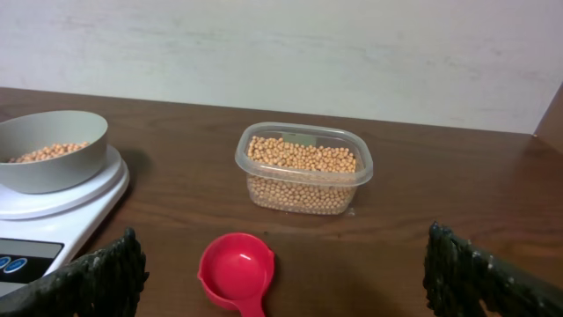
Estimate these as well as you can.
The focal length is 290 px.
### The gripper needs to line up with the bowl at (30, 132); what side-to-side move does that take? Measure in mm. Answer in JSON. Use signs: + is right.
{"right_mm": -291}

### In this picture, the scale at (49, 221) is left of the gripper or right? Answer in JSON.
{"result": "left"}

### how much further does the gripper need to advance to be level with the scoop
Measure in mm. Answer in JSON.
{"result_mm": 120}

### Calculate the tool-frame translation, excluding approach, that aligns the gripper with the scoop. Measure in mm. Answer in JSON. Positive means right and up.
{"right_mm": -40, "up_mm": -134}

